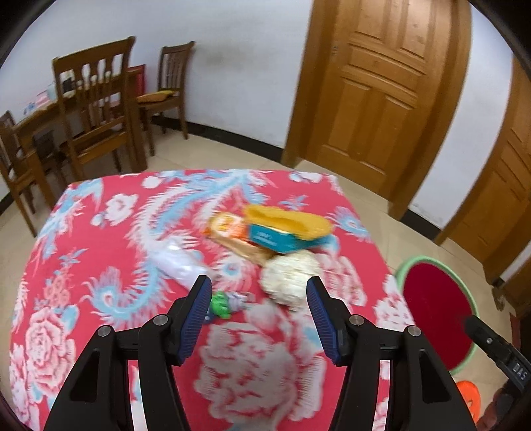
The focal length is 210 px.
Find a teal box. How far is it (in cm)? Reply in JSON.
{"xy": [279, 241], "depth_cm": 19.4}
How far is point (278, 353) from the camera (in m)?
0.169
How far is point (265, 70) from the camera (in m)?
1.097
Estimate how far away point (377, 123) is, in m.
1.126
